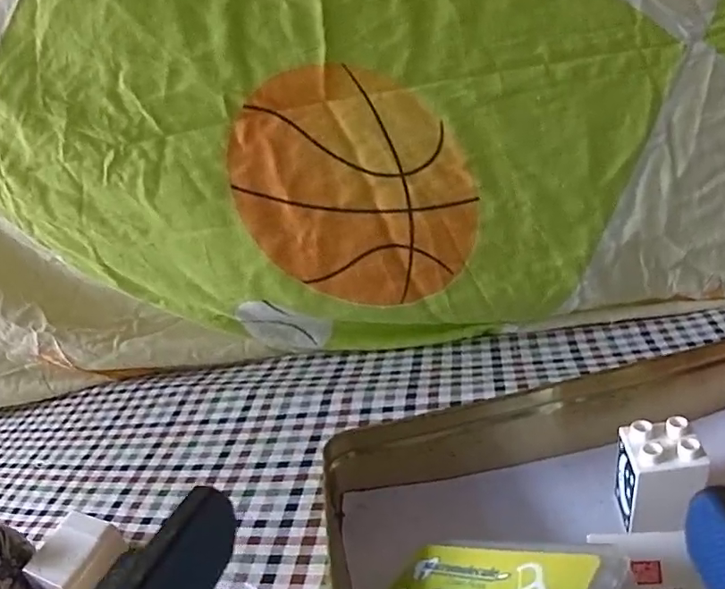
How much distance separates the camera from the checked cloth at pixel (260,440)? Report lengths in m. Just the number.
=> 0.33
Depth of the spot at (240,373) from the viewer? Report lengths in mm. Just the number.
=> 420
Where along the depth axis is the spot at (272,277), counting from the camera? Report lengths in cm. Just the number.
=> 36
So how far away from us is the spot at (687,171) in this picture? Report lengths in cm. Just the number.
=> 33
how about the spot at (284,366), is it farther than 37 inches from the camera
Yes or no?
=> No.
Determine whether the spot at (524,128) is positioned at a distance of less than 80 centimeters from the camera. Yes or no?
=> Yes.
